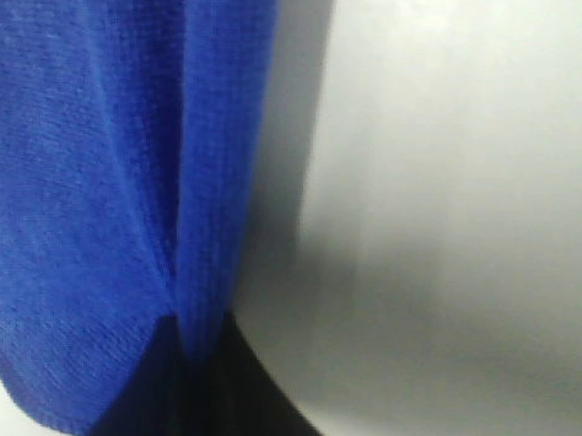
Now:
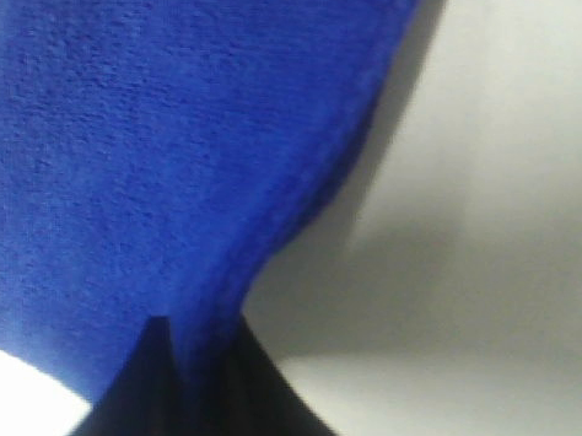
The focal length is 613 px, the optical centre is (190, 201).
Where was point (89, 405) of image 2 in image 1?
on the gripper
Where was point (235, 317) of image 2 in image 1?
on the gripper
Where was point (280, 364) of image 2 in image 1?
on the gripper
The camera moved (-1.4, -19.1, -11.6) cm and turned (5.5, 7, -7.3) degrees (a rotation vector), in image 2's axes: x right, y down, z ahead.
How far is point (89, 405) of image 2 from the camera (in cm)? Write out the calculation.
Same point in image 1: it moves with the camera, so can't triangulate
Depth by eye: about 8.4 cm
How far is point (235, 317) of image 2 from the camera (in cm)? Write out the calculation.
Same point in image 1: it moves with the camera, so can't triangulate
Depth by eye: about 11.2 cm
